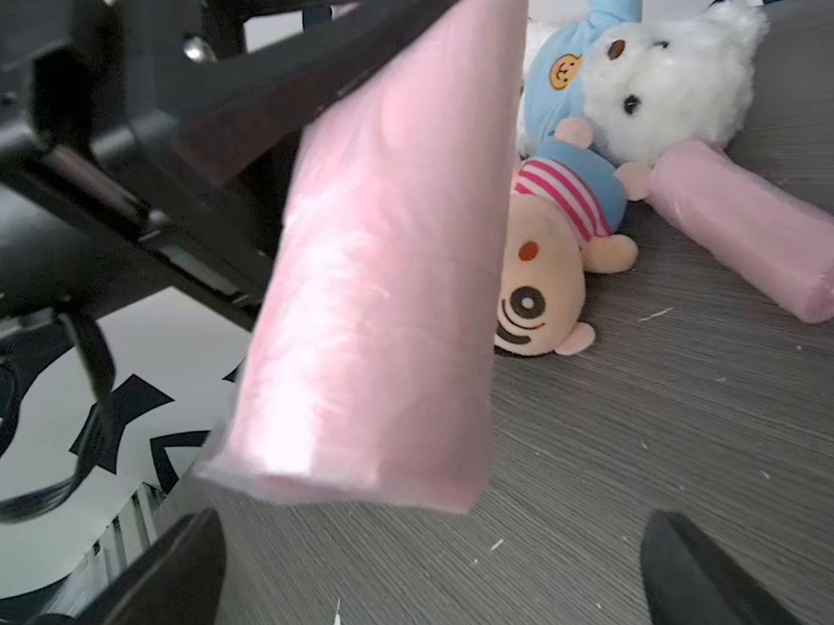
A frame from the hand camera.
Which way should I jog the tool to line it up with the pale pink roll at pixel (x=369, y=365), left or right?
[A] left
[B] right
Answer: [A]
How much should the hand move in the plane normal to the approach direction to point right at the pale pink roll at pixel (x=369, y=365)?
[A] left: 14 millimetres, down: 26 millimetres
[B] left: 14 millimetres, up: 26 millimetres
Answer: [B]
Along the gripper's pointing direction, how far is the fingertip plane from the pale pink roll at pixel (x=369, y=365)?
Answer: 14 millimetres.
